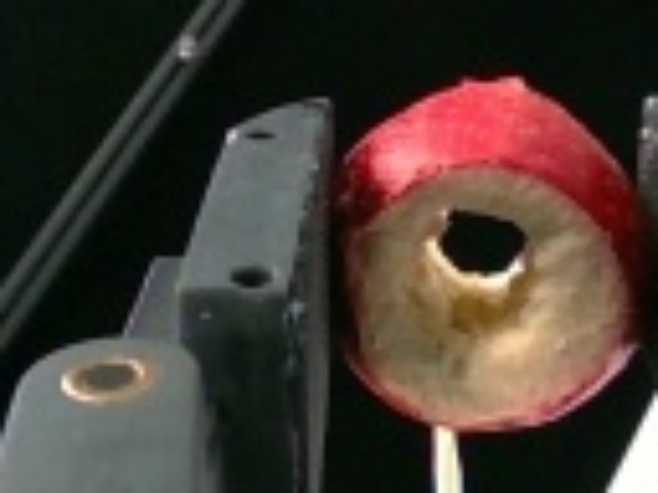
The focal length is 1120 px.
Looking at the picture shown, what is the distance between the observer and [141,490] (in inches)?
2.49

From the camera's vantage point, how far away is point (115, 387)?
0.072 meters

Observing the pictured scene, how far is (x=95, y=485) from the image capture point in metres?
0.064

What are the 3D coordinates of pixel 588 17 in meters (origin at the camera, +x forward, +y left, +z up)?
(1.540, -0.368, 0.323)

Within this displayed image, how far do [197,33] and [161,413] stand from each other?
4.420ft

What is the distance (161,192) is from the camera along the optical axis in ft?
4.577

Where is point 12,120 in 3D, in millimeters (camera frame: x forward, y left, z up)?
(1360, 378, 154)

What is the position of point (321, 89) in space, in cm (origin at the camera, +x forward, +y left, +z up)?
(145.2, 0.9, 20.6)

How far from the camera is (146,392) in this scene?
2.82 inches

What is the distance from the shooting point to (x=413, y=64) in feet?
4.862

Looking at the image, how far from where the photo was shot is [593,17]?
5.060 feet

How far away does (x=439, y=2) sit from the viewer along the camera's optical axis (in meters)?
1.494

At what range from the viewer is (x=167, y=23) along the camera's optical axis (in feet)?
4.608
